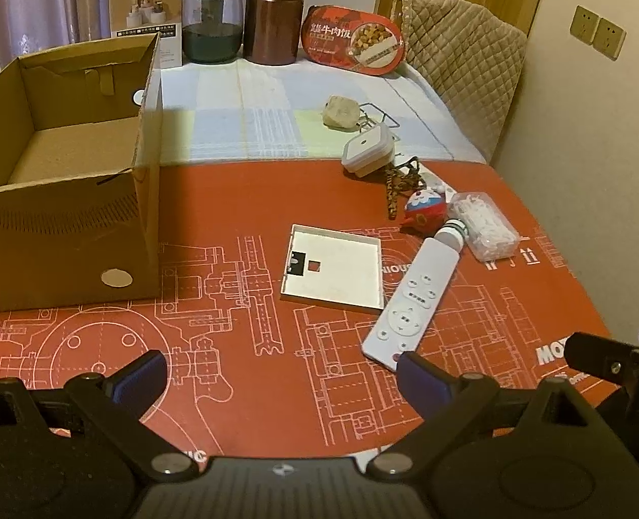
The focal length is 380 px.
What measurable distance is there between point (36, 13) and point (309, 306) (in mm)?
1689

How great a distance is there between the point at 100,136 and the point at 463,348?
0.503 m

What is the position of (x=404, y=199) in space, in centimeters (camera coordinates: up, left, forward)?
(7.1, -10.2, 44.2)

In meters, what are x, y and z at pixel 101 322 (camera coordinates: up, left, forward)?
(-0.051, 0.174, 0.265)

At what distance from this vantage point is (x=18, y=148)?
1.212 feet

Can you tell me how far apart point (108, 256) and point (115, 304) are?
57 mm

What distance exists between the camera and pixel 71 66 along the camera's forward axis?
378 millimetres

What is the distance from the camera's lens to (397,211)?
0.425 meters

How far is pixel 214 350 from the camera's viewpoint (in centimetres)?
27.3

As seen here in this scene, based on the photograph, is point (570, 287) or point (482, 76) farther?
point (482, 76)

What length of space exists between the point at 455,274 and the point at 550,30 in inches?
36.21

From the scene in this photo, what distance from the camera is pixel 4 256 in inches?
8.09

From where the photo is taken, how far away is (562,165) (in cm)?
86.0

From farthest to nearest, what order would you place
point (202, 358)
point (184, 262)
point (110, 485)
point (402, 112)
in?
1. point (402, 112)
2. point (184, 262)
3. point (202, 358)
4. point (110, 485)

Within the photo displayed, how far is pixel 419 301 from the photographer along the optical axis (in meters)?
0.318

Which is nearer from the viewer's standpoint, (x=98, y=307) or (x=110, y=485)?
(x=110, y=485)

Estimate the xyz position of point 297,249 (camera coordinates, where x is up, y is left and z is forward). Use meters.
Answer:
(0.010, 0.020, 0.356)

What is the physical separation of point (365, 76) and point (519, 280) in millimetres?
515

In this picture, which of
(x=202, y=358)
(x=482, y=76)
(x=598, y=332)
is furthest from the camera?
(x=482, y=76)

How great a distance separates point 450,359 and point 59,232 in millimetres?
318

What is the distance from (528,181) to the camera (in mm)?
988

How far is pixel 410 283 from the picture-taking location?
12.94 inches

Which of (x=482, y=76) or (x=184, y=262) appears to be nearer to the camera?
(x=184, y=262)
